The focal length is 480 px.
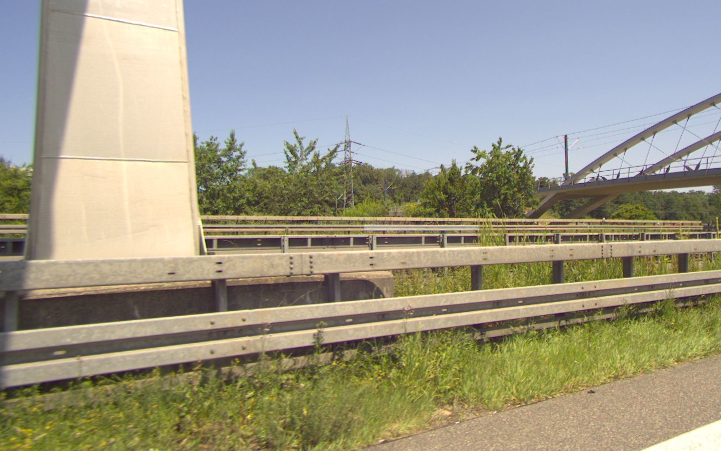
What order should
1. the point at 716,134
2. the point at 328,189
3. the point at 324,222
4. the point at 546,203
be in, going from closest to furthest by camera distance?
the point at 324,222
the point at 328,189
the point at 716,134
the point at 546,203

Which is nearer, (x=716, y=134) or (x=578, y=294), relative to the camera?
(x=578, y=294)

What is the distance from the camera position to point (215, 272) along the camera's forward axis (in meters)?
3.72

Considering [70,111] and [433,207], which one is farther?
[433,207]

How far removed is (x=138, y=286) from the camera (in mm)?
3696

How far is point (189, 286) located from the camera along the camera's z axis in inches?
152

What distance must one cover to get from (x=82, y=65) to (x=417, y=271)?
3890mm

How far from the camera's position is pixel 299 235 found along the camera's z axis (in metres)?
6.72

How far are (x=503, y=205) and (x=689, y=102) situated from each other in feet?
80.8

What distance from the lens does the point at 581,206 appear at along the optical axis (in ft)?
233

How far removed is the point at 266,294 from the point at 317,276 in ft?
1.48

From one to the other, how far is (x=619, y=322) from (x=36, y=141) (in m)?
5.88

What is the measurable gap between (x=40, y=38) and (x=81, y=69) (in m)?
0.34

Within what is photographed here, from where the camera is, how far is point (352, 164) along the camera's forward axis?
92.3 feet

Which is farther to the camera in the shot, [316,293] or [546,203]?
[546,203]

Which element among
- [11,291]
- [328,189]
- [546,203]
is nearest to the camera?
[11,291]

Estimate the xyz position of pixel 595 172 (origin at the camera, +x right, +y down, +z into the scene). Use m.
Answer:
(27.98, -6.02, 55.88)

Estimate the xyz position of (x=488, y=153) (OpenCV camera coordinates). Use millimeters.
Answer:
(9850, -5266, 36210)

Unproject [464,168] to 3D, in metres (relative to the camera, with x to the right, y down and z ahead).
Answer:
(6.99, -3.64, 31.86)

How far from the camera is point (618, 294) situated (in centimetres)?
561

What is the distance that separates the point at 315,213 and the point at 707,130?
5085cm

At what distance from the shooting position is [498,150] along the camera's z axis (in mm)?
33322

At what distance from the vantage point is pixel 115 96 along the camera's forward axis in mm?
4095
